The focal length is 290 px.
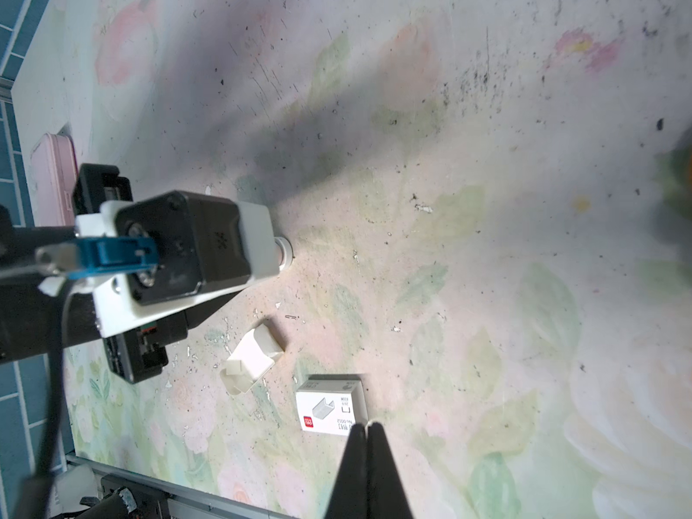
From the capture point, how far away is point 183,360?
0.355 metres

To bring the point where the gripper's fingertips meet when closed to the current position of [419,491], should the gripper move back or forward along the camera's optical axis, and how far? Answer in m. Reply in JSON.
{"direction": "back", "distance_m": 0.026}

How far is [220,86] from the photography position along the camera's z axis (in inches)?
11.45

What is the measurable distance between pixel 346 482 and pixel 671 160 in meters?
0.181

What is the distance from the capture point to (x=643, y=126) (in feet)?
0.421

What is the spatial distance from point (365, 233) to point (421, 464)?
155 mm

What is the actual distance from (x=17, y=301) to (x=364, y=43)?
22.3cm

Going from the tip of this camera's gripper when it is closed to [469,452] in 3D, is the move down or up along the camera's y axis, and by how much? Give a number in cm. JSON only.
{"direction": "down", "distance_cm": 6.1}

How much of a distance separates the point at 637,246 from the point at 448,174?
0.098 metres

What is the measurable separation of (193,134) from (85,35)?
0.290 metres

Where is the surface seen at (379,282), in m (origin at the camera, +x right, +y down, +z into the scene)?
(0.025, 0.016, 0.206)

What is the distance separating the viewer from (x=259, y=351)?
0.262m

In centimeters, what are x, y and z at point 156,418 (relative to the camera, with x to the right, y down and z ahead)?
(-25.4, 20.1, 40.3)

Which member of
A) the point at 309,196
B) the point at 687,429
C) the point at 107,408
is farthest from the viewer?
the point at 107,408

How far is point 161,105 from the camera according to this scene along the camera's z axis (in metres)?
0.348

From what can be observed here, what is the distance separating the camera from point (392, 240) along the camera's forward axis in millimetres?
200

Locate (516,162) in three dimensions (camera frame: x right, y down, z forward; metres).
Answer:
(0.094, -0.050, 0.157)

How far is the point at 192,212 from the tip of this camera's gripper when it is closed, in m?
0.086

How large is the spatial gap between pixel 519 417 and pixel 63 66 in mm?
726

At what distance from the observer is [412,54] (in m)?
0.187

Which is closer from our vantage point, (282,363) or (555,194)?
(555,194)

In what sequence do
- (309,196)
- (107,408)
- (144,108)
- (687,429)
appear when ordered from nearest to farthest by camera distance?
(687,429)
(309,196)
(144,108)
(107,408)

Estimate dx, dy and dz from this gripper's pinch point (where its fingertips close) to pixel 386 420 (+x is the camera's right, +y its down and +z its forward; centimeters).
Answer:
(2.6, 5.6, 11.6)

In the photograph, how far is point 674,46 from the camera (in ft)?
0.401

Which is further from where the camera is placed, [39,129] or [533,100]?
[39,129]

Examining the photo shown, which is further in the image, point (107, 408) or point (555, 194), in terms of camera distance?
point (107, 408)

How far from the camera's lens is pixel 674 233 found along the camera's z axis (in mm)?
123
